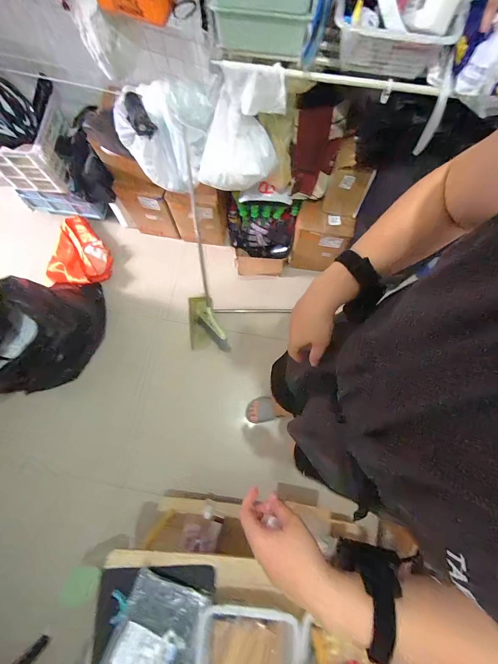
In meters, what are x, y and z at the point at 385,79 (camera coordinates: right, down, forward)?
(0.355, -0.655, 0.720)

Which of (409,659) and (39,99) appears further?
(39,99)

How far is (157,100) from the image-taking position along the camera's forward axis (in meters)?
0.908

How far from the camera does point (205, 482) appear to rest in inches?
52.84

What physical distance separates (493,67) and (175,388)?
1467 millimetres

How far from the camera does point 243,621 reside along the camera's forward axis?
2.149 feet

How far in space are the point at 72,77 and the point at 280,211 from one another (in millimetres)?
1047

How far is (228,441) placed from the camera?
136.6 centimetres

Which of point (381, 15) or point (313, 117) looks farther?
point (313, 117)

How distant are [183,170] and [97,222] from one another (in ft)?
3.097

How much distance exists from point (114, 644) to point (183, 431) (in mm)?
744

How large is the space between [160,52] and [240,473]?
1.673 m

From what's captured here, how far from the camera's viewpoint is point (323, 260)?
4.948ft

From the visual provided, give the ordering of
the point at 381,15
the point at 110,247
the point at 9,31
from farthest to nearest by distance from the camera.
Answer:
the point at 110,247
the point at 9,31
the point at 381,15

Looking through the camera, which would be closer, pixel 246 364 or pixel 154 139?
pixel 154 139

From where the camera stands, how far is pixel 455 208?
31.0 cm

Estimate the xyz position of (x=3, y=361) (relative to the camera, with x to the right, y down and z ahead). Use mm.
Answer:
(-1004, 120, 1137)

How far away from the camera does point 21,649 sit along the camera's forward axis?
1.245 metres

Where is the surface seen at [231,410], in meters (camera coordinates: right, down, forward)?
(-0.086, 0.393, 1.392)

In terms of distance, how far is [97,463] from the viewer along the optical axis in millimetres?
1361

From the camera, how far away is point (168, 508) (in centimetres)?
115.0

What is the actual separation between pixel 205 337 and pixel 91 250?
0.812 meters

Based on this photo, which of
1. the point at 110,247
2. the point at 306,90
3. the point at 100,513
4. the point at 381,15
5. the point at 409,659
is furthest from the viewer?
the point at 110,247
